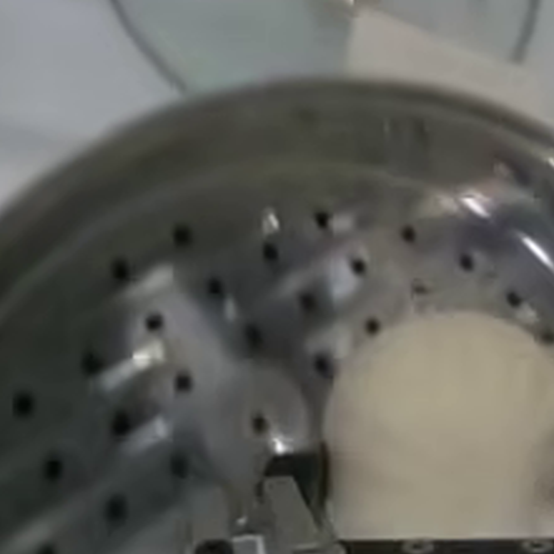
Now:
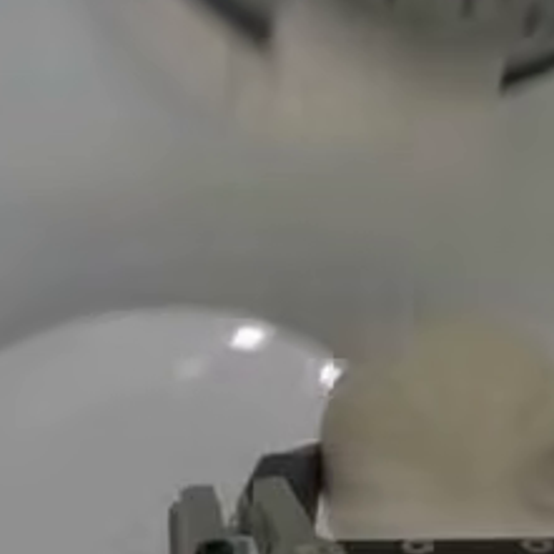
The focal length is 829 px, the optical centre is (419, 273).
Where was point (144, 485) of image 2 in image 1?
out of view
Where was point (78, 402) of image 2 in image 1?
out of view
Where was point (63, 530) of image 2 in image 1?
out of view
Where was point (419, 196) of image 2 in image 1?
out of view
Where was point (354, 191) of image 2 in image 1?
out of view
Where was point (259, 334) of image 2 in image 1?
out of view
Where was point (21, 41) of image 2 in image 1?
out of view
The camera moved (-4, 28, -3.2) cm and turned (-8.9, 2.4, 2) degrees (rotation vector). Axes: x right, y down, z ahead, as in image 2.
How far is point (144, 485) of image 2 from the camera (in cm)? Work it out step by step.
Same point in image 1: out of view, so can't triangulate
Depth by eye ≈ 42.5 cm
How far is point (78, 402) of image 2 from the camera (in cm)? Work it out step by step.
Same point in image 1: out of view, so can't triangulate
Depth by eye ≈ 41.2 cm
